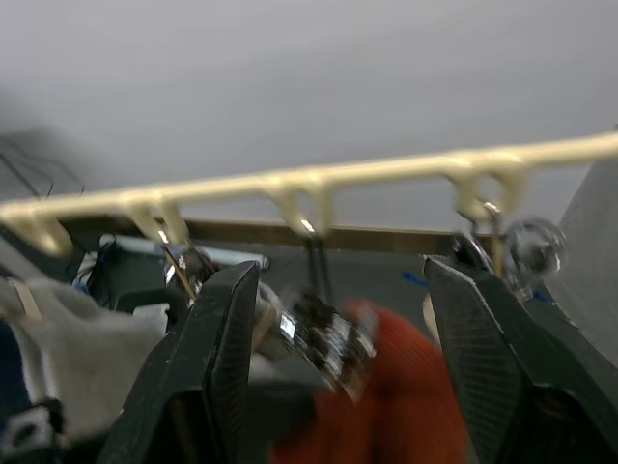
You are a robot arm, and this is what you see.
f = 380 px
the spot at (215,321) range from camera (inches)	3
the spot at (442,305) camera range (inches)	4
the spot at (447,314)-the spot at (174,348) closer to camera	spot at (174,348)
